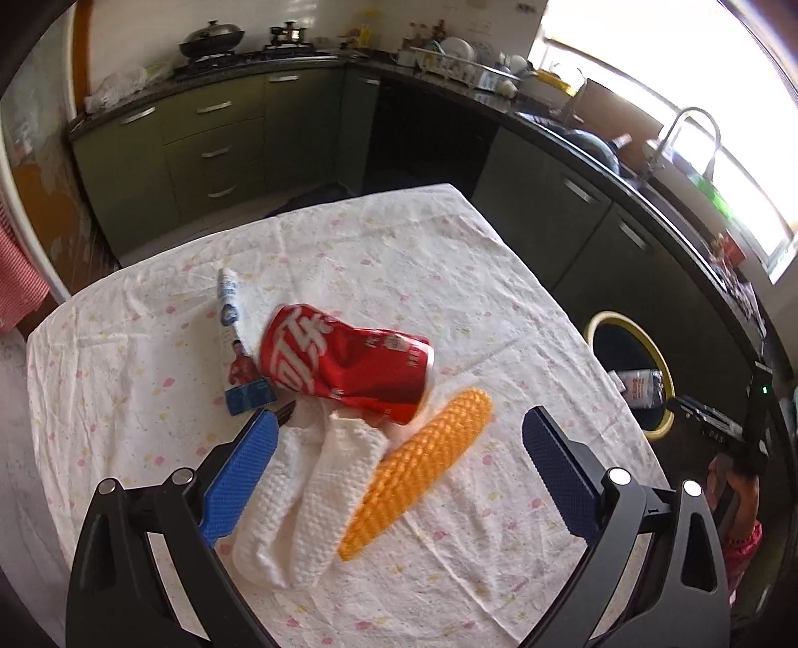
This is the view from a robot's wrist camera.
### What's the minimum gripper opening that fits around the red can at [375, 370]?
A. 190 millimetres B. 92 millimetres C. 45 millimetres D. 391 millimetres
C. 45 millimetres

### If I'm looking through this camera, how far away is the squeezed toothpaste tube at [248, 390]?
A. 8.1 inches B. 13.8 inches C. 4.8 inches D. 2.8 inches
A. 8.1 inches

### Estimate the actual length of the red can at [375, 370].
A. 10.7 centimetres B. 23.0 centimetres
A. 10.7 centimetres

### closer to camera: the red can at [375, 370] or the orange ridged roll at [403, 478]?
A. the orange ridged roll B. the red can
A. the orange ridged roll

